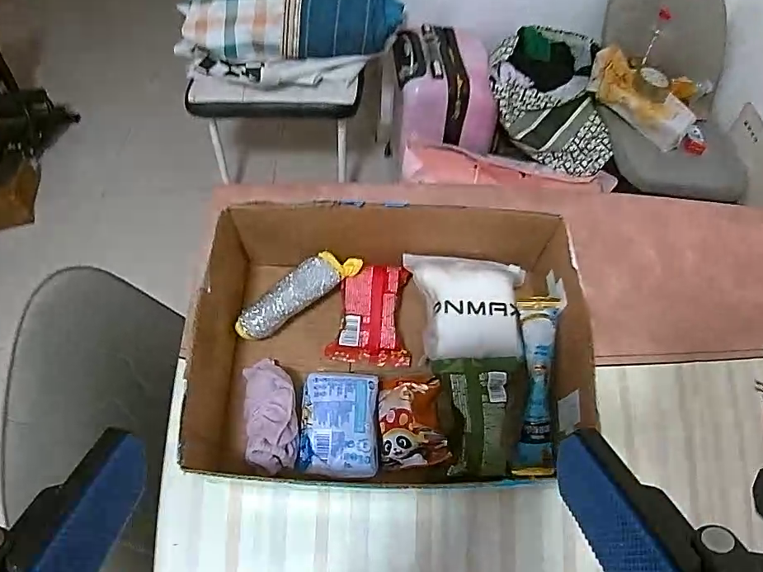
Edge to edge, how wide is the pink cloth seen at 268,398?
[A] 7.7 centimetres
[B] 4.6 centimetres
B
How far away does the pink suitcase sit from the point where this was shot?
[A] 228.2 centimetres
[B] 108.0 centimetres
B
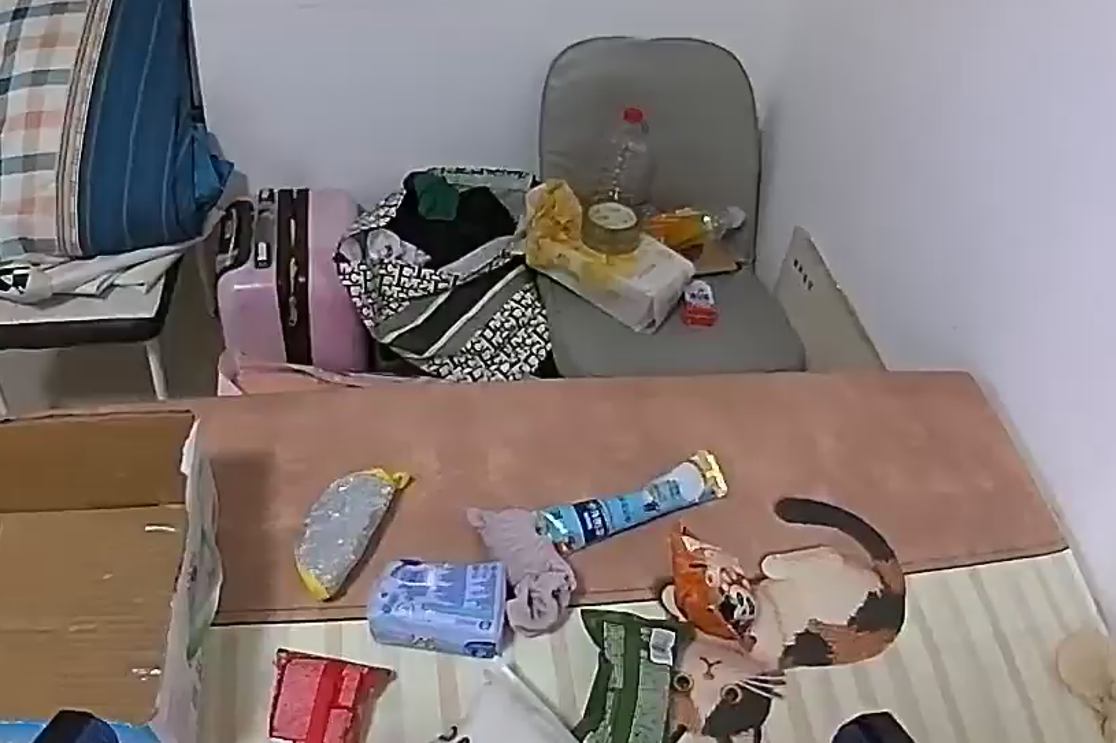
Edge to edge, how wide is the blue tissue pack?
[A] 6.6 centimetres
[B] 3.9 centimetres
A
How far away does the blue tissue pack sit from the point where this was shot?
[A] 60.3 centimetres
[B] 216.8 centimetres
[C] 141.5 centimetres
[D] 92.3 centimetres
A
